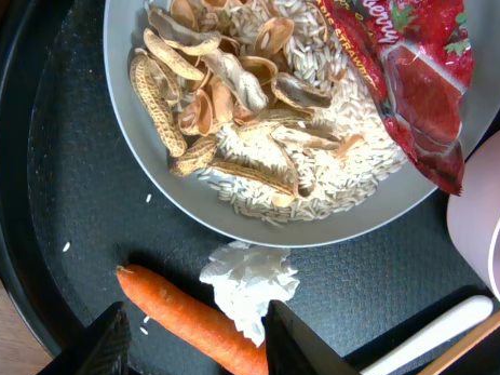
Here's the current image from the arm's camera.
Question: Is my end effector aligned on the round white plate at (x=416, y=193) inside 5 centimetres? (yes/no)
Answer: No.

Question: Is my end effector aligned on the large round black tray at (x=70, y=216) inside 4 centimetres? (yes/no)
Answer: No.

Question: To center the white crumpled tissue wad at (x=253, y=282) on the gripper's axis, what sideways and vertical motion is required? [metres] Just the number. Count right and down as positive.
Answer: [0.027, 0.046]

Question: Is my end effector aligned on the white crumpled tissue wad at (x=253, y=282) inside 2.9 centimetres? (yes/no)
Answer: No.

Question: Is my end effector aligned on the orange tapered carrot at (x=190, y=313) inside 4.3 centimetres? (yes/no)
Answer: No.

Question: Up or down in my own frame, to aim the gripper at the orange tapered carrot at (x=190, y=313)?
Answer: down

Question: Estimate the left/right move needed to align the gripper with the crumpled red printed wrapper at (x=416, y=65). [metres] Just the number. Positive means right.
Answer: 0.097

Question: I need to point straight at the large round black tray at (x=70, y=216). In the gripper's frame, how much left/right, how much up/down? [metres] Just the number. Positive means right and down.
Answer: [-0.070, 0.022]

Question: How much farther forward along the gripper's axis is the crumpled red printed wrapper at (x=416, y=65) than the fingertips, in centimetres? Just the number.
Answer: 9.4

